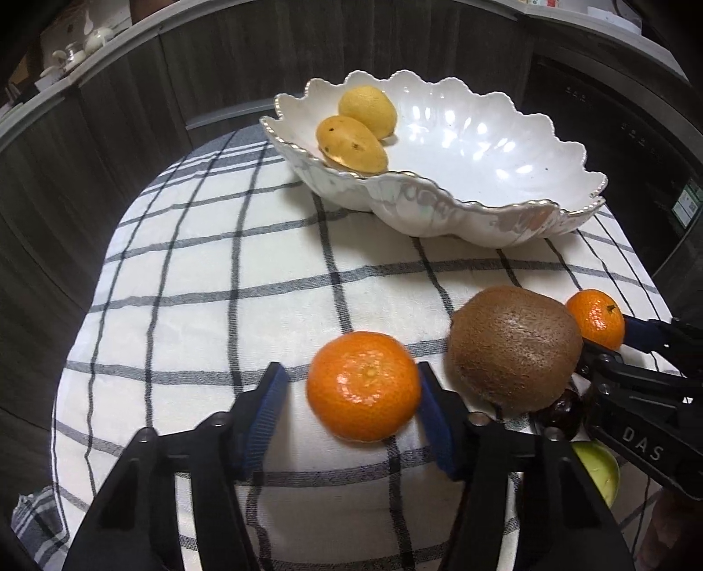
| depth at the spot at pixel (312, 311) (cm) | 14.7 |
| measured depth of the spot at pixel (242, 157) (cm) | 25.6 |
| closest to lens, the spot at pixel (239, 185) or the spot at pixel (165, 333) | spot at pixel (165, 333) |
| shallower of the spot at pixel (290, 90) and the spot at pixel (425, 485) | spot at pixel (425, 485) |
| the spot at pixel (272, 223) camera depth (cm) | 18.8 |
| estimated 3D distance, the spot at pixel (165, 333) to the spot at pixel (290, 90) (cm) | 70.3 |
| est. distance the spot at pixel (272, 223) to the spot at pixel (425, 485) (cm) | 18.8 |
